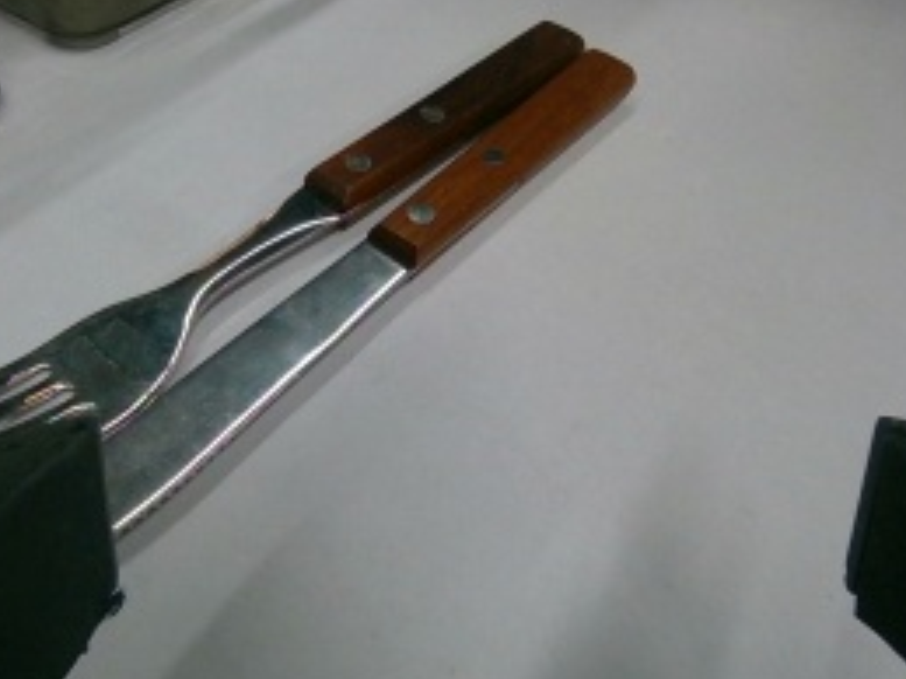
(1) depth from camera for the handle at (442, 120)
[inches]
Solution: 7.0
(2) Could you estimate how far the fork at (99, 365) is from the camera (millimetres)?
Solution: 136
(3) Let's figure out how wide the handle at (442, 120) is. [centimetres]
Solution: 1.4
